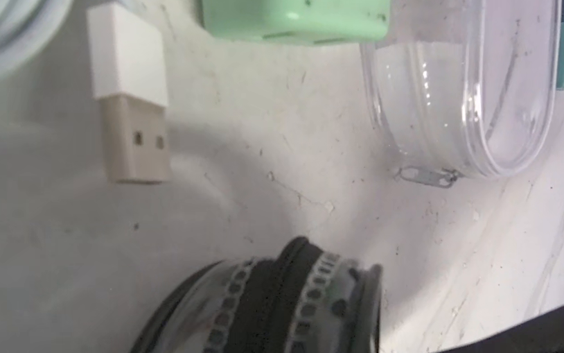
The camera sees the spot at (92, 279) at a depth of 9 cm.
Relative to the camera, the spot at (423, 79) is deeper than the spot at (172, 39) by 4 cm.
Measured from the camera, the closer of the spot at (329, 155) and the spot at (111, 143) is the spot at (111, 143).
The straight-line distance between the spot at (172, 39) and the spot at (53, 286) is 5 cm.
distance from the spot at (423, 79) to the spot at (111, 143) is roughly 9 cm
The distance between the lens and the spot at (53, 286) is 8 cm.
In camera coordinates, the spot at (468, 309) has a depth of 24 cm.
